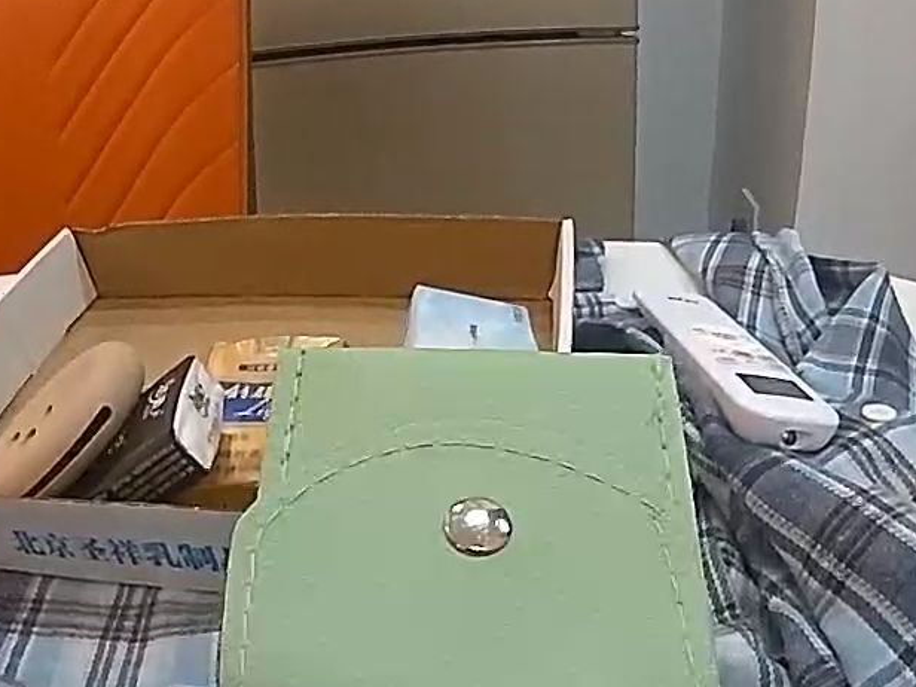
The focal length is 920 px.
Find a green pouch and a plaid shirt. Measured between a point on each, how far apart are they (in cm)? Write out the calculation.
Green pouch: pixel (467, 653), depth ≈ 12.3 cm
Plaid shirt: pixel (895, 594), depth ≈ 23.1 cm
Offset across the image ≈ 11.6 cm
Depth offset = 23.1 - 12.3 = 10.8 cm
Straight-line distance = √(offset across the image² + depth offset²) = √(11.6² + 10.8²) = 15.8 cm
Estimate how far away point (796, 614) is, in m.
0.25
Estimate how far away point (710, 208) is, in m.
1.64
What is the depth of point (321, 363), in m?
0.16
